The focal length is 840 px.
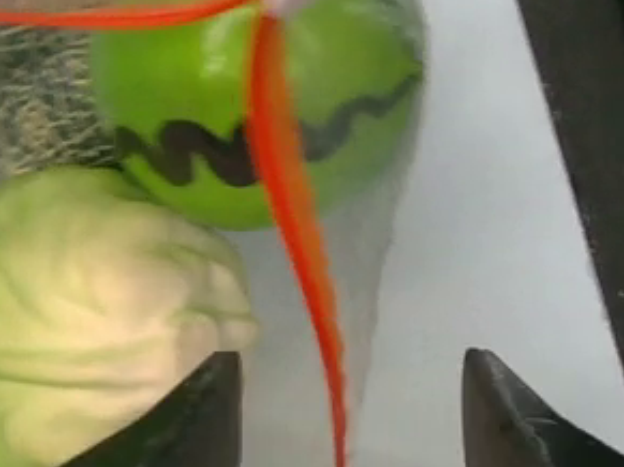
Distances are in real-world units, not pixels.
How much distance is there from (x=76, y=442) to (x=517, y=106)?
8.31 inches

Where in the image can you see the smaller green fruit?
[312,95]

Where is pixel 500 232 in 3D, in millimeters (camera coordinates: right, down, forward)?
(76, -1, 339)

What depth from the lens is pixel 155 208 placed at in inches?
8.63

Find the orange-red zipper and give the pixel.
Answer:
(318, 290)

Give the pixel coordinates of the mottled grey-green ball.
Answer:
(11, 95)

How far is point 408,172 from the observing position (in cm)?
34.5

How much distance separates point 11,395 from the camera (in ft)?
0.677

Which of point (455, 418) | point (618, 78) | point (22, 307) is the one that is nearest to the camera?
point (22, 307)

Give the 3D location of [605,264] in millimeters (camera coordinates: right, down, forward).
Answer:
(117, 12, 330)

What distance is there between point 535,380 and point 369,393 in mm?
71

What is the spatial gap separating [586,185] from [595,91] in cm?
3.7

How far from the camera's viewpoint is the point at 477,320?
34.7 cm

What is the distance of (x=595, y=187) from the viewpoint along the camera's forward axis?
328 mm

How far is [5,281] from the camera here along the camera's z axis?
8.18 inches

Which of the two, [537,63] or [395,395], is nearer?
[537,63]

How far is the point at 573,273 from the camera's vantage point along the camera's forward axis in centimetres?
33.4

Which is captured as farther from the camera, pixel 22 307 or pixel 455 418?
pixel 455 418

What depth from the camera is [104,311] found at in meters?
0.204

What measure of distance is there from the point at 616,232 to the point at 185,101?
0.202 metres
